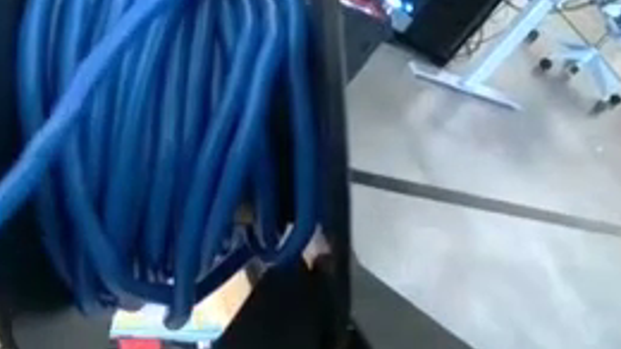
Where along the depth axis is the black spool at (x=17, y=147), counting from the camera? 0.106 m.
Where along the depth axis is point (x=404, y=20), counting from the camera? 3.633 m.
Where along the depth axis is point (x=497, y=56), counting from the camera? 3.688 m.
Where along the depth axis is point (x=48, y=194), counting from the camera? 0.107 m.
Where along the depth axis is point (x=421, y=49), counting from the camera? 3.772 m.
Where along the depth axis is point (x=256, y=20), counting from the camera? 0.105 m.
